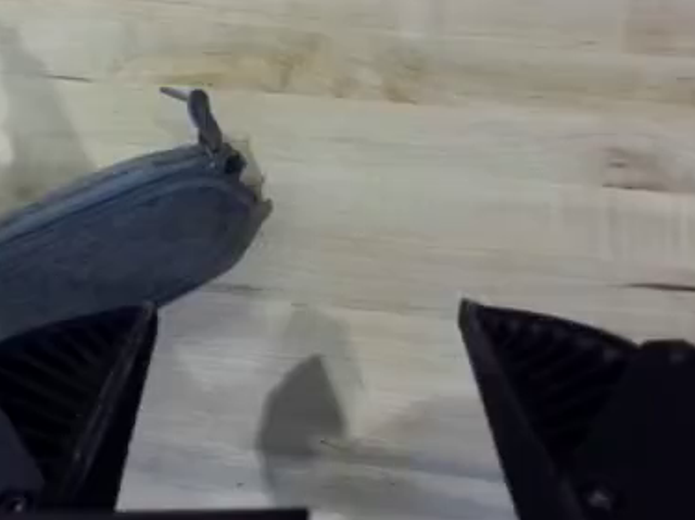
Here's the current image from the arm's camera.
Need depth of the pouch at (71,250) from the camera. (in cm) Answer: 34.8 centimetres
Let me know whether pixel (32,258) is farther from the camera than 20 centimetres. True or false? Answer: true
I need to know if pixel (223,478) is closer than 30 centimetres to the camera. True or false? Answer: false
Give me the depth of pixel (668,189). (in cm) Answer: 42.3 centimetres
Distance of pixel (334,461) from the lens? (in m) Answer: 0.391 metres
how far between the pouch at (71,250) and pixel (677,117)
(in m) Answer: 0.368 metres
